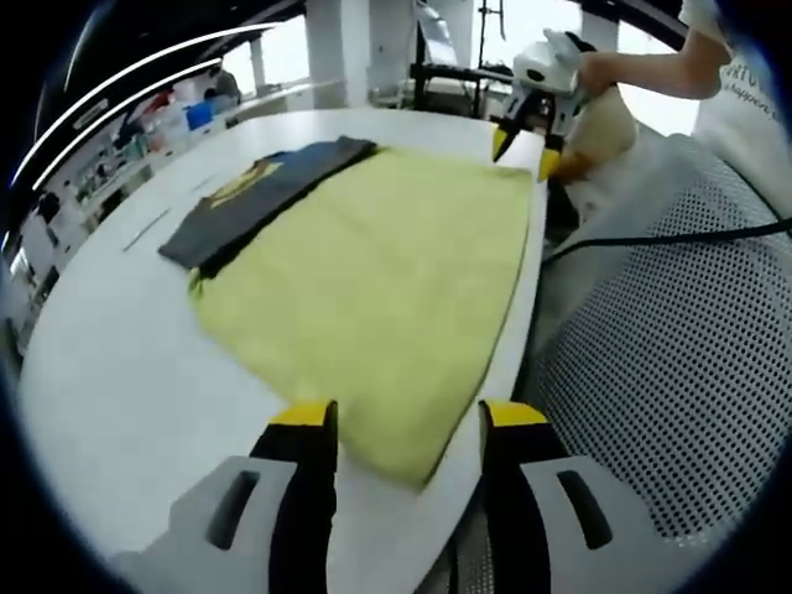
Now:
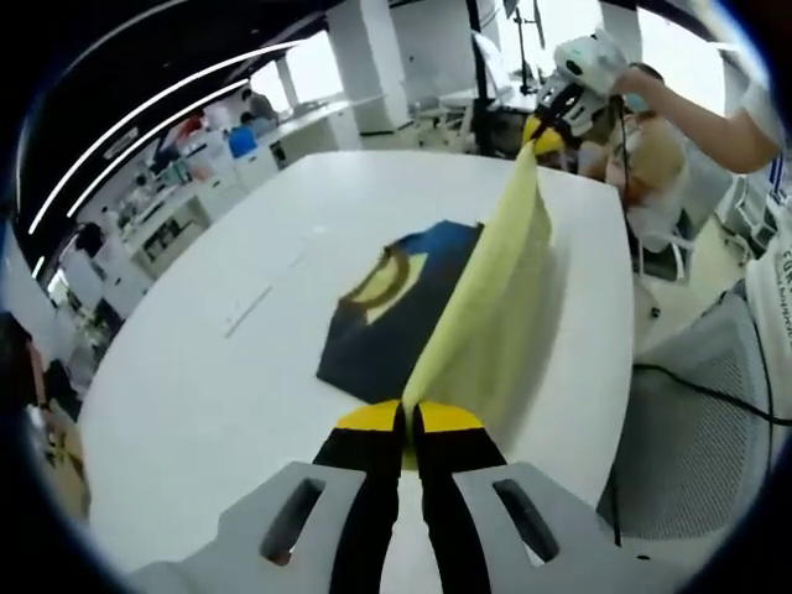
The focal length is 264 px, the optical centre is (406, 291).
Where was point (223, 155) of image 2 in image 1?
[179, 126]
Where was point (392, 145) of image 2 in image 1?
hidden
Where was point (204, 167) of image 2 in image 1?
[160, 138]
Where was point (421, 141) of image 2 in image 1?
hidden
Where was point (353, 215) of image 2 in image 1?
[259, 150]
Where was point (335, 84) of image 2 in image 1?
[303, 69]
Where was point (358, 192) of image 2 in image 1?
[274, 135]
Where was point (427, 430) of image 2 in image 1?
on the gripper
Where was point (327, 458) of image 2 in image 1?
on the gripper
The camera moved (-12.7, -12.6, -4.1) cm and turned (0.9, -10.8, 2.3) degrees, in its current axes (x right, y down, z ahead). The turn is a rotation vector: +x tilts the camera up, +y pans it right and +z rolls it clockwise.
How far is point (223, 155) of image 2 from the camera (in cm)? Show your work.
Same point in image 1: (179, 126)
Lens distortion: too large to triangulate
Depth ≈ 166.8 cm
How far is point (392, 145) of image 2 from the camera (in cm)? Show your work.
Same point in image 1: hidden, so can't triangulate
Depth ≈ 325.6 cm
